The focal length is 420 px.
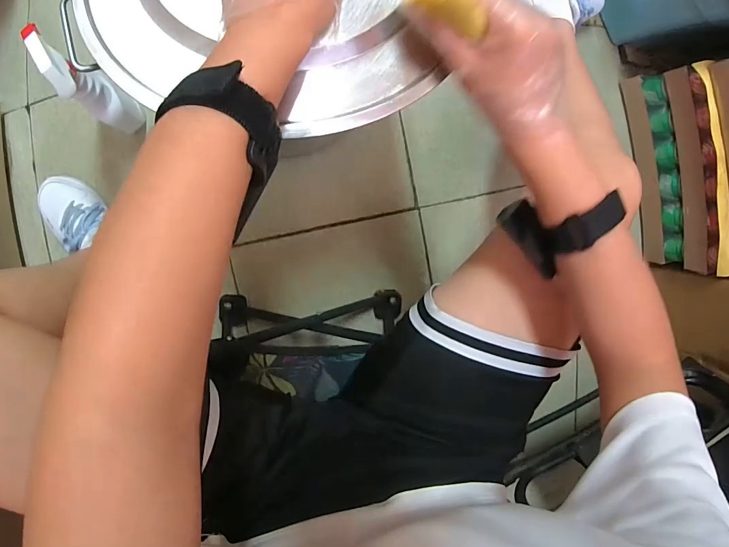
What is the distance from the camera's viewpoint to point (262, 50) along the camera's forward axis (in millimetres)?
199

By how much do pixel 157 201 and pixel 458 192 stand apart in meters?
0.583

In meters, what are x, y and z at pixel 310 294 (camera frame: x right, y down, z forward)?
(-0.081, 0.032, 0.634)

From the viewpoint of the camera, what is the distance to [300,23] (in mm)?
213

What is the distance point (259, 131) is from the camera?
0.188 meters

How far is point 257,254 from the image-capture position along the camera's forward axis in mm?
613

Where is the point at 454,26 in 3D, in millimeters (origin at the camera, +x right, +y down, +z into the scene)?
(61, -161, 237)

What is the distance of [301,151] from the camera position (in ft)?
1.953

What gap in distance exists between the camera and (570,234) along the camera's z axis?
10.94 inches

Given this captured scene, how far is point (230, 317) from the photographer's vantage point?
0.610 m

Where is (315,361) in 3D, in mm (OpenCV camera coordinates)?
(-53, 97, 452)

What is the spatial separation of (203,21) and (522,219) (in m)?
0.288

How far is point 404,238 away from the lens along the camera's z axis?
2.151 feet

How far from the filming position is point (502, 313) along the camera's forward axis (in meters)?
0.370
